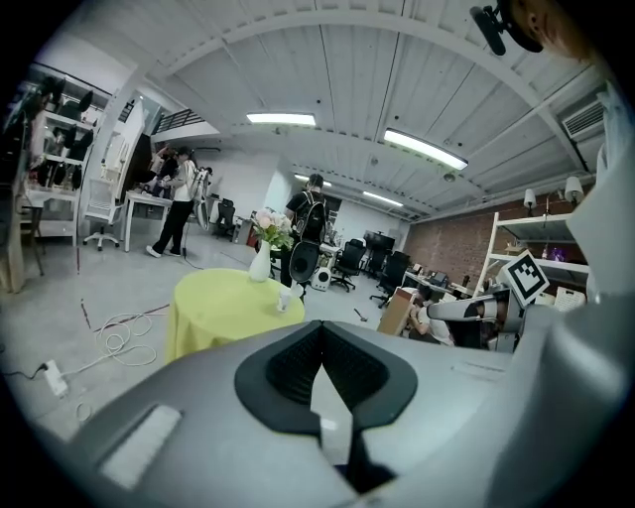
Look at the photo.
<question>Determine whether the spot at pixel (x=353, y=244) is positioned farther from the camera than the spot at pixel (x=413, y=205). (Y/N)</question>
<answer>N.</answer>
<question>Determine whether the spot at pixel (x=237, y=241) is positioned farther from the camera than the spot at pixel (x=239, y=280). (Y/N)</question>
<answer>Y.</answer>
<question>Determine whether the spot at pixel (x=382, y=209) is positioned farther from the camera than the spot at pixel (x=205, y=130). (Y/N)</question>
<answer>Y.</answer>
<question>Distance of the spot at pixel (x=266, y=154) from the lens (cm)? Round it. Leave out the unit.</question>
<answer>379</answer>
<question>Estimate how far the spot at pixel (x=239, y=280) lies from the spot at pixel (x=413, y=205) in the physical scene. Answer in cm. Round it. Leave out the unit.</question>
<answer>491</answer>
<question>If I drew a straight line from the spot at pixel (x=205, y=130) to the spot at pixel (x=237, y=241), how long would it be (cm)? Round it. Leave out the unit.</question>
<answer>314</answer>
